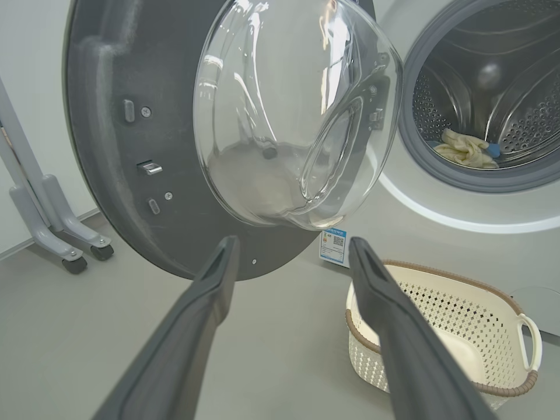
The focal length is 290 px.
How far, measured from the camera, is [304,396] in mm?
522

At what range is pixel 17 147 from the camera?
0.735 metres

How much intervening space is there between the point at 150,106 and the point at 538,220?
623 mm

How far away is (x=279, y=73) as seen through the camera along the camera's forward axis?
0.797 ft

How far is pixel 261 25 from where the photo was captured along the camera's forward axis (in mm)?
230

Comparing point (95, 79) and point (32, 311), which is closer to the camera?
point (95, 79)

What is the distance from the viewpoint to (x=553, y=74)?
0.540 metres

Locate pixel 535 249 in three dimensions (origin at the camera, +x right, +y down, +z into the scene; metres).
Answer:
(0.464, 0.073, 0.483)

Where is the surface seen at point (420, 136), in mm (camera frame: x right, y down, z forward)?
(266, -138, 520)

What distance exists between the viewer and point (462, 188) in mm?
520

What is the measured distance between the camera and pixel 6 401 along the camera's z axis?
1.754ft

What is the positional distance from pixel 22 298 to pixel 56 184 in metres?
0.320

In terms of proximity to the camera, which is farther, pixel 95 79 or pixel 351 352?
pixel 351 352

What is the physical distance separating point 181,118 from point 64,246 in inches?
31.68

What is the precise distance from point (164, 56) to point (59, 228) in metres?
0.903

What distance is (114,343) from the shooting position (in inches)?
25.15
